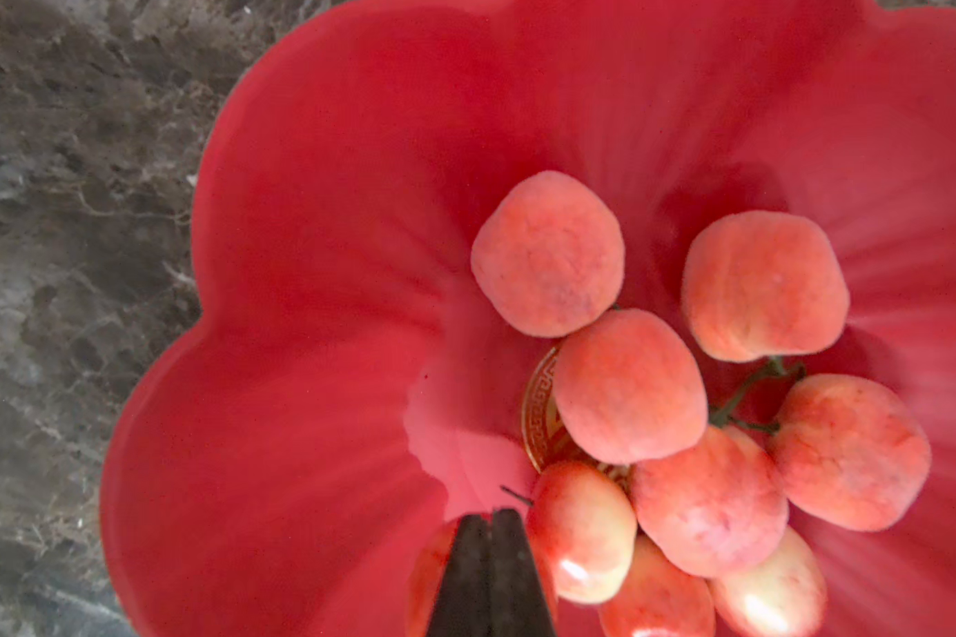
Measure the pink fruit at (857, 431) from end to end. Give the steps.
True span ≈ 3.9 cm
Edges: (822, 518), (878, 383)
Apparent span = √((878 − 822)² + (518 − 383)²) = 146 px
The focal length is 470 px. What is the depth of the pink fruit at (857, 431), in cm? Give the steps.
Distance from the camera = focal length × true span ÷ apparent span = 470 × 3.9 ÷ 146 = 12.6 cm
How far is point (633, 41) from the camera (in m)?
0.114
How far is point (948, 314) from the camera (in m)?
0.132
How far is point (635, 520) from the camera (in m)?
0.137
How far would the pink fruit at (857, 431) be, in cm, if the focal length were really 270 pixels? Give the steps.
Distance from the camera = focal length × true span ÷ apparent span = 270 × 3.9 ÷ 146 = 7.2 cm
